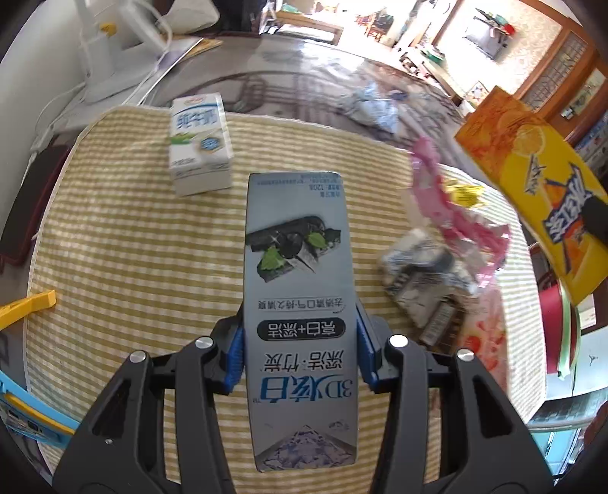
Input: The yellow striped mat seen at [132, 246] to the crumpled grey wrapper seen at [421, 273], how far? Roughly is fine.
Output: About 25cm
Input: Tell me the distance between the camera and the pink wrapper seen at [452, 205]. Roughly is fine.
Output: About 18cm
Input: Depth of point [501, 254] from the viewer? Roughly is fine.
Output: About 16cm
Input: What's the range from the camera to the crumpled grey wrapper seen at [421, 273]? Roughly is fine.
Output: About 18cm
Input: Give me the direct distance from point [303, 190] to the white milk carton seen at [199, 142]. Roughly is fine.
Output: About 12cm
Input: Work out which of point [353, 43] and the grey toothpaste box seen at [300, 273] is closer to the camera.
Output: The grey toothpaste box seen at [300, 273]
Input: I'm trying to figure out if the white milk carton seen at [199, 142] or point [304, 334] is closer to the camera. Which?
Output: Point [304, 334]
